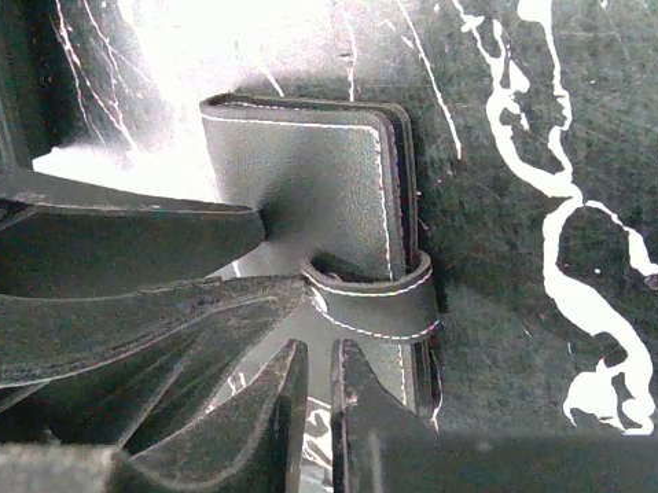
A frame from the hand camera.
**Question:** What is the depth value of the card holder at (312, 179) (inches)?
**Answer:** The card holder at (312, 179) sits 6.7 inches from the camera.

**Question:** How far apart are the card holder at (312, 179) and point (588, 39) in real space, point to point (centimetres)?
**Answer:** In the real scene, the card holder at (312, 179) and point (588, 39) are separated by 8.0 centimetres, point to point.

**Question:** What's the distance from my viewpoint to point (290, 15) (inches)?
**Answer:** The camera is separated from point (290, 15) by 6.6 inches.

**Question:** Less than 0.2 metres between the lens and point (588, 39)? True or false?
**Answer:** True

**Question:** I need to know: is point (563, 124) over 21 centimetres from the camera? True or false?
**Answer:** False

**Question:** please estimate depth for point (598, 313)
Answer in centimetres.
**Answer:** Looking through the camera, point (598, 313) is about 14.1 centimetres away.

